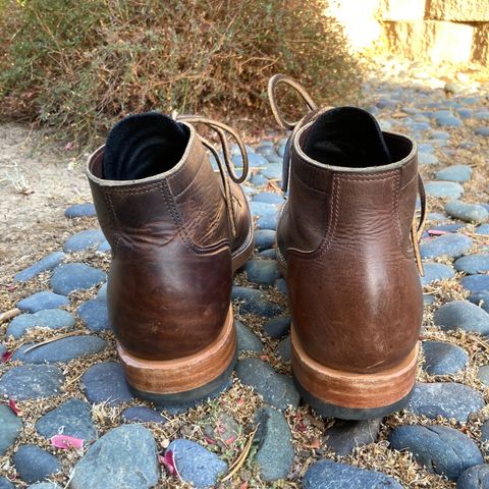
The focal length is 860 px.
The length of the gray stone at [437, 448] is what? In centimetres, please.
Answer:
5.5 centimetres.
Please determine how far apart the boot heel at [352, 386] and the leather boot at [351, 259] are. In centimetres, please.
Answer:
7.5 centimetres.
